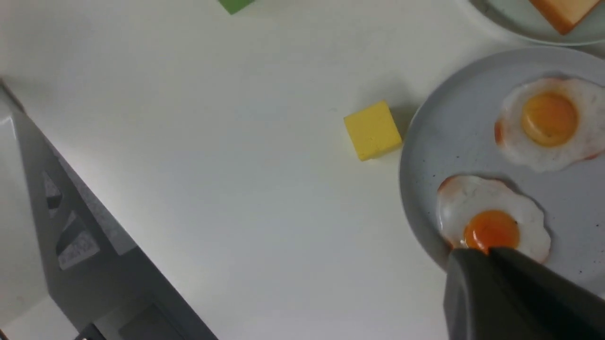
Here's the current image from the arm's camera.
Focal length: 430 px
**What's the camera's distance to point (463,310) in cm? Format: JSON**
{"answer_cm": 8.6}

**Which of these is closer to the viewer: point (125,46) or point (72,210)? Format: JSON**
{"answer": "point (125,46)"}

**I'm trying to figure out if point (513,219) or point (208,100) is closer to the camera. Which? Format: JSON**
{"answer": "point (513,219)"}

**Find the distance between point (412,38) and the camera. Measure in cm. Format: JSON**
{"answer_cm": 36.2}

